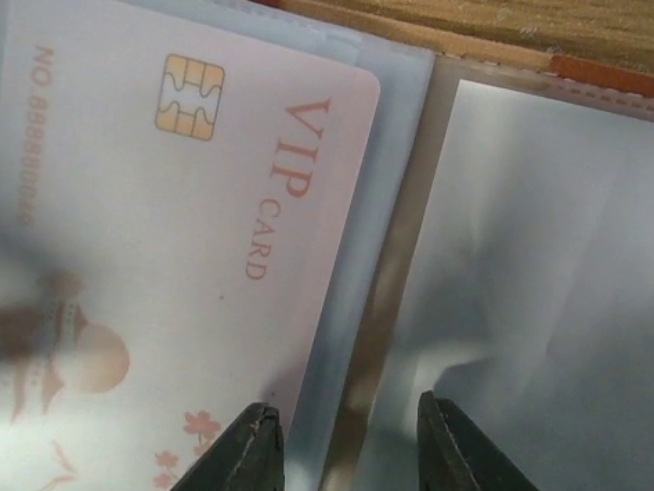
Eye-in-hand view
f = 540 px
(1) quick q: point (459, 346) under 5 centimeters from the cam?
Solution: no
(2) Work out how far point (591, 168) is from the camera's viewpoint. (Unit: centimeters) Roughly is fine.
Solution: Point (591, 168) is at a depth of 8 centimeters.
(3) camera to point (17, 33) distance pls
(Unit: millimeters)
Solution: Looking through the camera, point (17, 33) is about 78 millimeters away.
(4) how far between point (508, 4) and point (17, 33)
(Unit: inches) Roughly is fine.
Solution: The Euclidean distance from point (508, 4) to point (17, 33) measures 3 inches.
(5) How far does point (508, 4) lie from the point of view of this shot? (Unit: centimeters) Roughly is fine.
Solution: Along the camera's viewing axis, point (508, 4) is 9 centimeters out.
